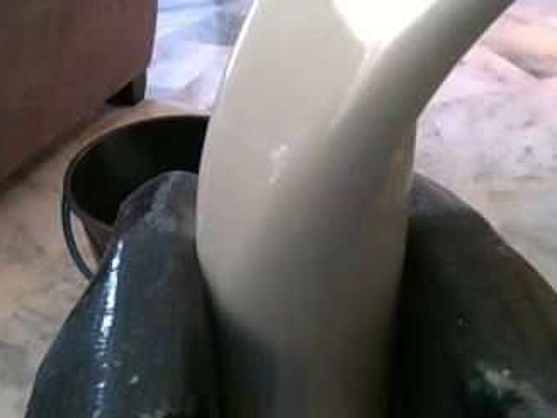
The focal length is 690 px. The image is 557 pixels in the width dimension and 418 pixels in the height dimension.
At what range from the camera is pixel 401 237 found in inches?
2.63

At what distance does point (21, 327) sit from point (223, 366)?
0.98 metres

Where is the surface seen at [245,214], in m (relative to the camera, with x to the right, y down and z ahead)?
(-0.003, 0.001, 0.063)

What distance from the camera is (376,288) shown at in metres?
0.07

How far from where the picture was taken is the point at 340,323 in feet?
0.22

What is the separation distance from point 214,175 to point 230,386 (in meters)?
0.02

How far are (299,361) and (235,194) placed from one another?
0.70 inches

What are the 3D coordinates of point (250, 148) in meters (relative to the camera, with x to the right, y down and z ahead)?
(-0.003, -0.006, 0.063)

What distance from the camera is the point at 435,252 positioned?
2.92 inches

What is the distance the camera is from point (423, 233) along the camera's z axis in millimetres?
77

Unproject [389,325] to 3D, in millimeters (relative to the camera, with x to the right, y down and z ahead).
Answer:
(11, 12, 72)

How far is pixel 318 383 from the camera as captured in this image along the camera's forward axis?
70mm

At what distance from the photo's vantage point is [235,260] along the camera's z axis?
6.5 centimetres

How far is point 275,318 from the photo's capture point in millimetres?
65

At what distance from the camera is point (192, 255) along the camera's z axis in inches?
2.78

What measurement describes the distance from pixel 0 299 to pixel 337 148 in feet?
3.44
